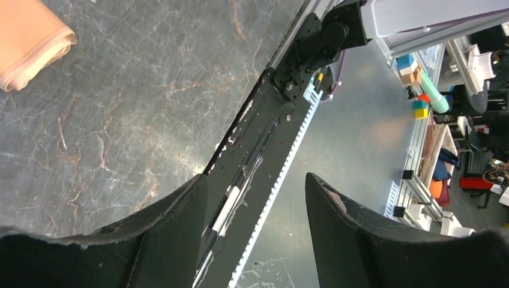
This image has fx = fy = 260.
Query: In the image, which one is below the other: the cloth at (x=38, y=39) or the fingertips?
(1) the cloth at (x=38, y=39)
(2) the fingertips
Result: 2
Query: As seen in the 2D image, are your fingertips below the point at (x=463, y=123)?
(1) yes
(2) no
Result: 1
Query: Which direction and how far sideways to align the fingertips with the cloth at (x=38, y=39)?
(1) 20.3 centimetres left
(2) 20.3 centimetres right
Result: 1
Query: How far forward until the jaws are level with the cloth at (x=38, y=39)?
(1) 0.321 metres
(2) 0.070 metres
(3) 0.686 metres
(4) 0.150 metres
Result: 4
